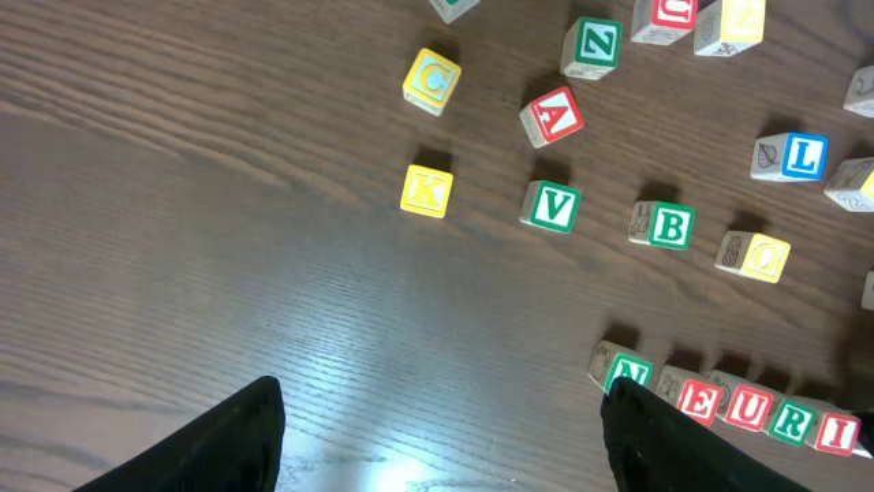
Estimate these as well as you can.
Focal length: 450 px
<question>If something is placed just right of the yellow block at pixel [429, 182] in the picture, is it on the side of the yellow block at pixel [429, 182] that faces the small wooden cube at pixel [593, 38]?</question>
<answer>yes</answer>
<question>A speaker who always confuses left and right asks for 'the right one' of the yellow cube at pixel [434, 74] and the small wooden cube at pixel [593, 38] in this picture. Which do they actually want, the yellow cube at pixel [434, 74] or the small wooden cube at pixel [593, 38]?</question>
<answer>the yellow cube</answer>
